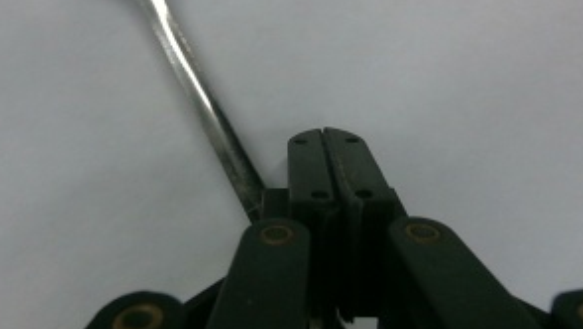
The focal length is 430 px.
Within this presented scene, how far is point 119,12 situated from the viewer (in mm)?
105

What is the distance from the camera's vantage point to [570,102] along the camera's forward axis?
0.387ft

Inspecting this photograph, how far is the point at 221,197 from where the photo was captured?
0.11 m

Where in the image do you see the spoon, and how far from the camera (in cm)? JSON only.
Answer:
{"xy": [165, 46], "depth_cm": 10.7}

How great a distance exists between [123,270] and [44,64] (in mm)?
55

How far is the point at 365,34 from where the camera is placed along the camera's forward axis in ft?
0.36

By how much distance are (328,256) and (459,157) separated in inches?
2.24

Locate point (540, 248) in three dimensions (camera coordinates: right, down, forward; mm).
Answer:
(68, 23, 120)

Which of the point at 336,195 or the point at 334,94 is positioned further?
the point at 334,94

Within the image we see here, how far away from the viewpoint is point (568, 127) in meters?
0.12

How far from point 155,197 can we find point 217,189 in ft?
0.05

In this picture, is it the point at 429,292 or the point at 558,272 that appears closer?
the point at 429,292

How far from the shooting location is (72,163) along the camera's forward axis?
106 mm

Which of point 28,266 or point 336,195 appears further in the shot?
point 28,266

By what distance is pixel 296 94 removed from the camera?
11.1 cm

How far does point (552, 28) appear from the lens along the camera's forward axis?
0.380ft

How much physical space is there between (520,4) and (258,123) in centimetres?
7.8

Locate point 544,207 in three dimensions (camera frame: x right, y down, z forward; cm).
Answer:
(7.0, 1.2, 11.9)
